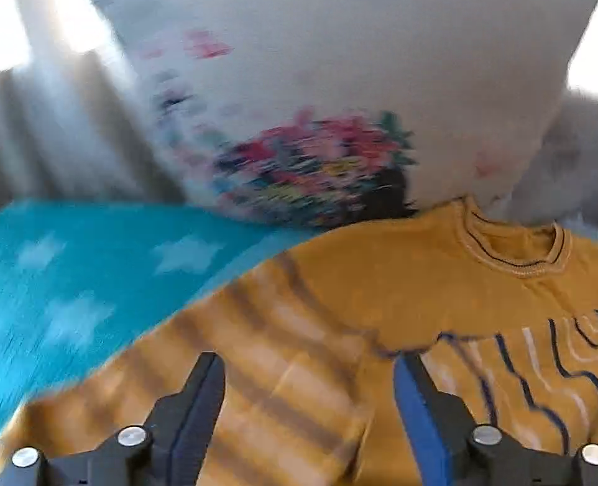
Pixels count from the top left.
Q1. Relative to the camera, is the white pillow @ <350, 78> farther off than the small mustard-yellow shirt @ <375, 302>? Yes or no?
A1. No.

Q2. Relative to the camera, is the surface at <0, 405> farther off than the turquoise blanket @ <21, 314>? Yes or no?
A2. No.

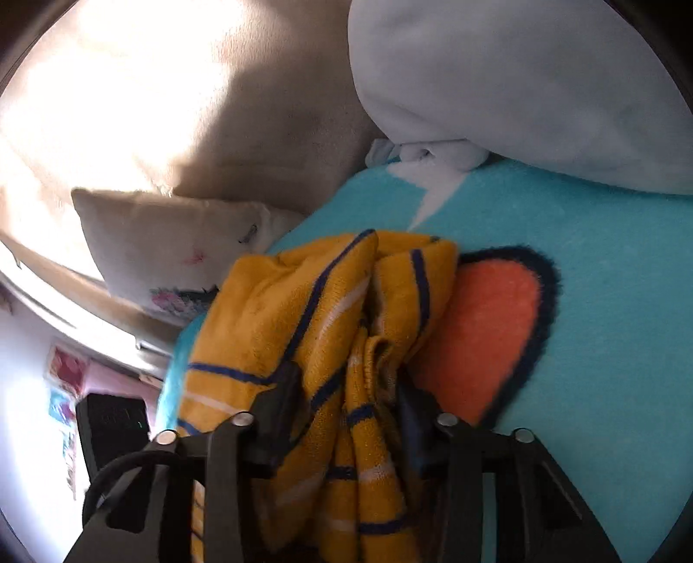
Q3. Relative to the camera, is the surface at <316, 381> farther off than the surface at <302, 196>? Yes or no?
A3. No.

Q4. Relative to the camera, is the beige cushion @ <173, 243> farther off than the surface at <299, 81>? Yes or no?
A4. Yes.

